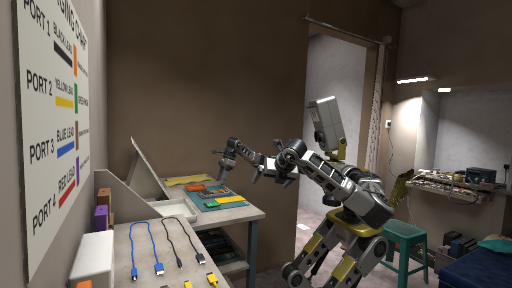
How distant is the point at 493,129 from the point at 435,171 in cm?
60.0

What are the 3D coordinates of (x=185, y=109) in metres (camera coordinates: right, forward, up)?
(-0.448, 1.498, 0.219)

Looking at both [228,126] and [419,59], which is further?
[419,59]

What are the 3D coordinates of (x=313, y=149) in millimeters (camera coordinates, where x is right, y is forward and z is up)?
(822, 3364, -79)

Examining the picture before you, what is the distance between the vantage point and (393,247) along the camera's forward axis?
2130mm

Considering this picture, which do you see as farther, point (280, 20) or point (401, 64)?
point (401, 64)

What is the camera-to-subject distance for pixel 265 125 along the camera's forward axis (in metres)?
1.80

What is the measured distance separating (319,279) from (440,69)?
218.4 centimetres

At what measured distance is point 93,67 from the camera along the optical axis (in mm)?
659

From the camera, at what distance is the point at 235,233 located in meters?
1.77

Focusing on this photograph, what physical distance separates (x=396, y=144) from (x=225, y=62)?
2065 millimetres

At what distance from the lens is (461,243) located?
1878 mm

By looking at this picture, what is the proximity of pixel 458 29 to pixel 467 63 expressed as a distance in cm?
32.6

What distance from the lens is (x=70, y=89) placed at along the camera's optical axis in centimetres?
34.0

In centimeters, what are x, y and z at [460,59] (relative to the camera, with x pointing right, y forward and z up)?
(180.4, 207.7, 74.6)

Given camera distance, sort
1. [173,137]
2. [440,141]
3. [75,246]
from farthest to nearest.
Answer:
[440,141] → [173,137] → [75,246]

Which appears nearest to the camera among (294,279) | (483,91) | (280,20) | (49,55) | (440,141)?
(49,55)

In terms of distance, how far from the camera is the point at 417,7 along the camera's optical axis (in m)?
2.38

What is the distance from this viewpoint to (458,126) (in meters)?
2.42

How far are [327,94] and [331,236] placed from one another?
223.5cm

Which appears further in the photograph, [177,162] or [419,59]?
[419,59]

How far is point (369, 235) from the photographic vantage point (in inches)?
43.64

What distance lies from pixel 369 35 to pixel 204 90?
5.803ft
